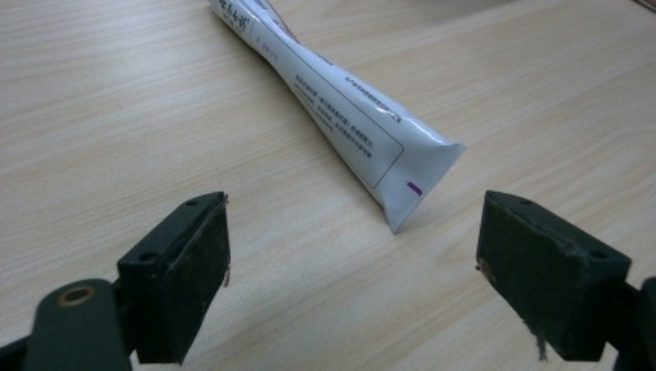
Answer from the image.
| the spot at pixel (140, 172)-the spot at pixel (214, 316) closer to camera | The spot at pixel (214, 316) |
| the spot at pixel (160, 125) → the spot at pixel (608, 294) length | 0.178 meters |
| lens-to-spot at pixel (285, 142) distance | 0.170 meters |
| nearer the camera, the spot at pixel (376, 235) or the spot at pixel (110, 51) | The spot at pixel (376, 235) |
| the spot at pixel (608, 294) or the spot at pixel (160, 125) farther away | The spot at pixel (160, 125) |
| estimated 3D distance, the spot at pixel (214, 316) to the spot at pixel (110, 51) | 0.164 meters |
| measured distance the spot at pixel (376, 235) to the spot at pixel (285, 142) | 0.065 meters |
